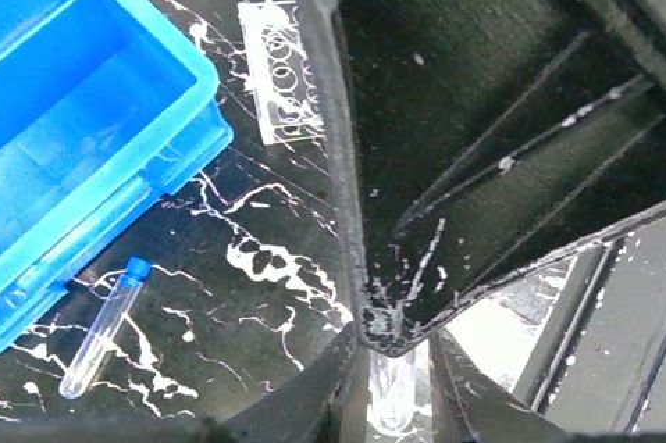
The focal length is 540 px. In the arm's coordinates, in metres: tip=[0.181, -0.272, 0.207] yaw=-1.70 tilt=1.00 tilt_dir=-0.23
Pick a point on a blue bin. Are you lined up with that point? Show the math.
Blue bin: pixel (92, 118)
Spot straight below the gripper: (401, 340)
Offset right in the picture ~ -0.160 m
Offset up in the picture ~ 0.128 m
Picture right, in the arm's axes = (cos(yaw), sin(yaw)) = (cos(-1.70), sin(-1.70)) = (-0.129, -0.992)
Picture up, in the arm's axes = (-sin(yaw), cos(yaw)) = (0.992, -0.129)
Move = offset right * picture right + offset up * picture up = -0.160 * (-0.129, -0.992) + 0.128 * (0.992, -0.129) = (0.148, 0.142) m
Target = tip + move = (0.181, -0.272) + (0.148, 0.142) = (0.329, -0.130) m
Length of the move = sqrt(0.148**2 + 0.142**2) = 0.205 m
Lined up (within 0.02 m)? 0.205 >= 0.02, so no
